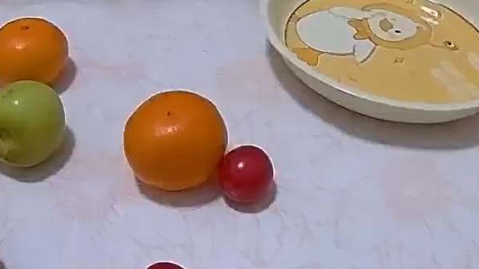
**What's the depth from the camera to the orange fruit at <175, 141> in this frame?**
Roughly 33.0 centimeters.

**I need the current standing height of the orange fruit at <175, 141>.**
Roughly 4.7 centimeters.

